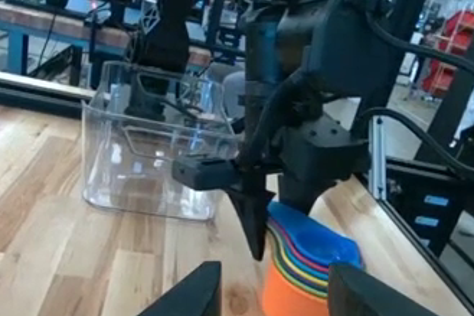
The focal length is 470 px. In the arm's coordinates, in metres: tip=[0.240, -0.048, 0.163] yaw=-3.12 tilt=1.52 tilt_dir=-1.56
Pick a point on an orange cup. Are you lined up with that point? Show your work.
Orange cup: pixel (297, 305)
Spot straight below the gripper: below the image
Error right in the image ≈ 0.068 m
Error up in the image ≈ 0.213 m
Image right, in the arm's axes = (cos(yaw), sin(yaw)) = (cos(-3.12), sin(-3.12)) = (-1.000, -0.022)
Image up, in the arm's axes = (-sin(yaw), cos(yaw)) = (0.022, -1.000)
Move = error right × image right + error up × image up = 0.068 × (-1.000, -0.022) + 0.213 × (0.022, -1.000) = (-0.063, -0.214) m
New position = tip + move = (0.240, -0.048) + (-0.063, -0.214) = (0.177, -0.262) m
Length of the move = √((-0.063)² + (-0.214)²) = 0.223 m
Lined up (within 0.02 m)? 0.223 ≥ 0.02, so no
